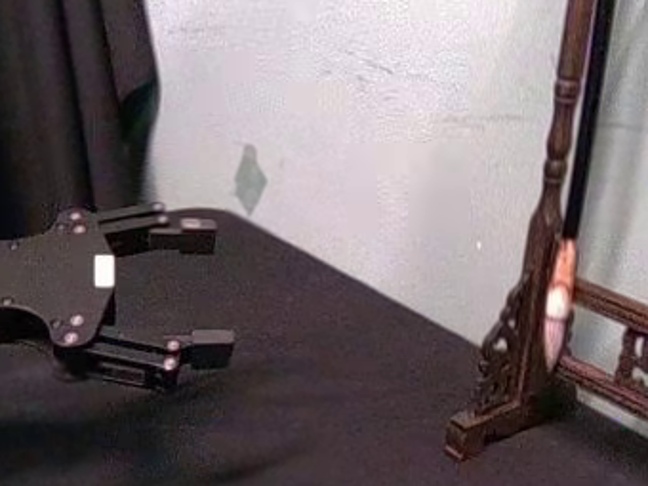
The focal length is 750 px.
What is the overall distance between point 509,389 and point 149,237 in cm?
21.8

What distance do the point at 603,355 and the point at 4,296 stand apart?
34.1 cm

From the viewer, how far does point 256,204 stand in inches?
31.75

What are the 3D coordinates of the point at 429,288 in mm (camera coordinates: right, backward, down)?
(84, -592, 37)

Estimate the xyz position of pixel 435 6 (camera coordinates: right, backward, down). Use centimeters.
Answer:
(7.7, -53.6, -16.2)

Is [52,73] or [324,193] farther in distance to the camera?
[52,73]

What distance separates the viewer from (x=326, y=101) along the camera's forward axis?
0.664 metres

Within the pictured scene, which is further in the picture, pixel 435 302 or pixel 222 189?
pixel 222 189

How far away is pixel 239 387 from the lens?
19.58 inches

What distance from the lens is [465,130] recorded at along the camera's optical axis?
1.742ft

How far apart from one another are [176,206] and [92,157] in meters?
0.118

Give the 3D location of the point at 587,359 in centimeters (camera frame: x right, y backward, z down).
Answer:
(17.0, -47.3, 7.5)

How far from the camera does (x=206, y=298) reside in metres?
0.629

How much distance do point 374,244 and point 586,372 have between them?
276 mm

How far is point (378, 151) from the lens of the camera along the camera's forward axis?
0.617 m

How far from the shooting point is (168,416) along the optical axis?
1.527ft

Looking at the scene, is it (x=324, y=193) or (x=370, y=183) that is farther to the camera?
(x=324, y=193)

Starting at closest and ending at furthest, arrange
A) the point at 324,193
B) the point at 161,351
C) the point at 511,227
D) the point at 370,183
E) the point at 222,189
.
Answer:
the point at 161,351 → the point at 511,227 → the point at 370,183 → the point at 324,193 → the point at 222,189

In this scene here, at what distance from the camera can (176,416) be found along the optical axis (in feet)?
1.526

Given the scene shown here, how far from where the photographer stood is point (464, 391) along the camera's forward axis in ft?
1.614

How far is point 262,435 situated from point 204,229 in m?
0.140

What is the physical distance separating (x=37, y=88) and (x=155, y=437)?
59.4 cm

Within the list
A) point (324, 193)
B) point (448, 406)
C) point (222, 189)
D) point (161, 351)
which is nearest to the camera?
point (161, 351)
